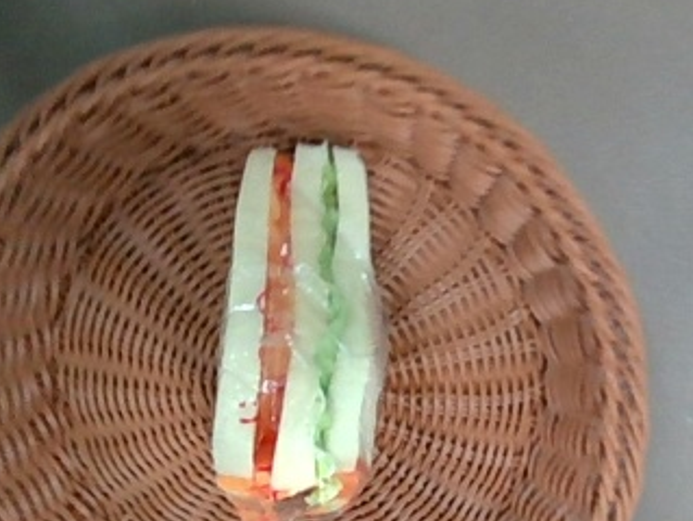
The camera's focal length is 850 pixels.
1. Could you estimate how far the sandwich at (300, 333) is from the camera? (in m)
0.283 m
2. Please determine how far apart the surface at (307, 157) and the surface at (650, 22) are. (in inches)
6.0 in
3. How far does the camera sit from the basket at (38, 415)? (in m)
0.393 m
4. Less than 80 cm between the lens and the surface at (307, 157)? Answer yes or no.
yes
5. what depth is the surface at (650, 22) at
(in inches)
13.3 in
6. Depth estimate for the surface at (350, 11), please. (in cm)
35.9 cm
